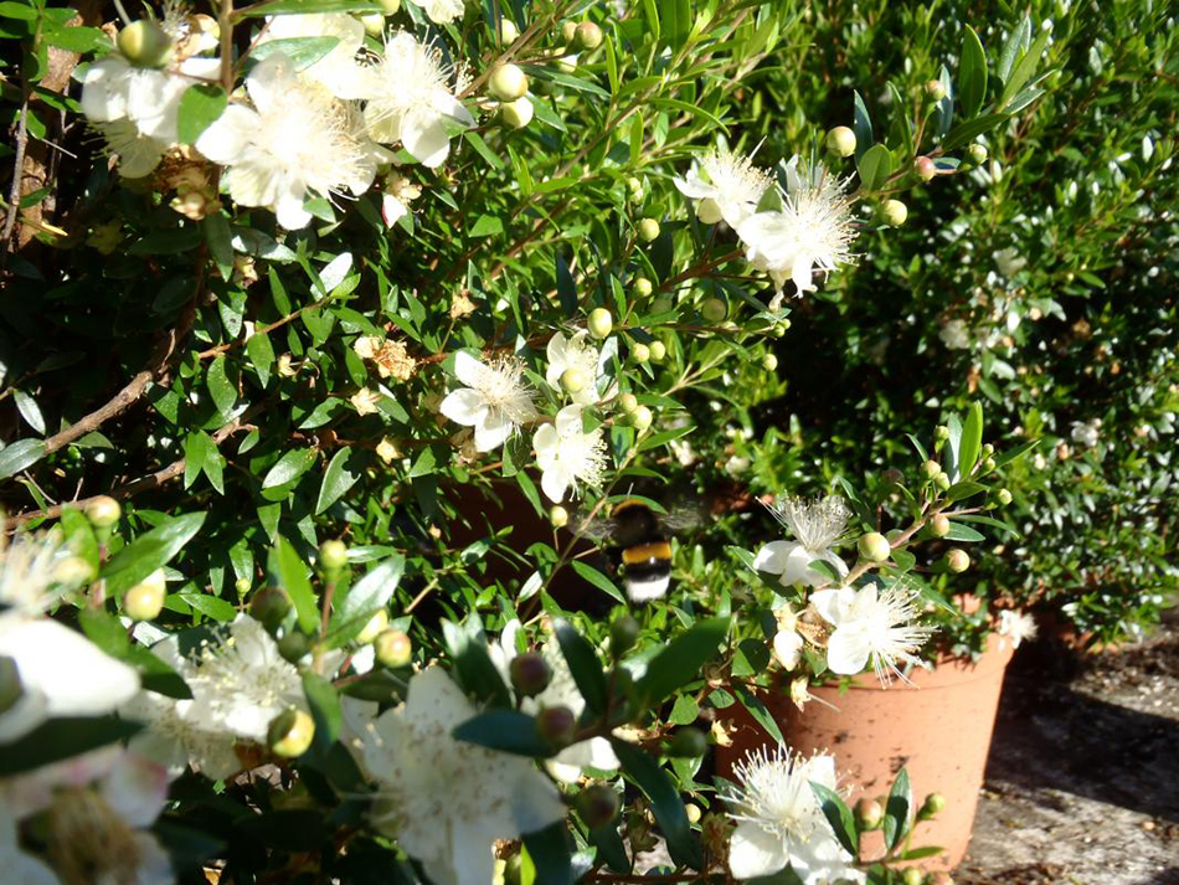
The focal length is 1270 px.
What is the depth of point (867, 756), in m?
0.560
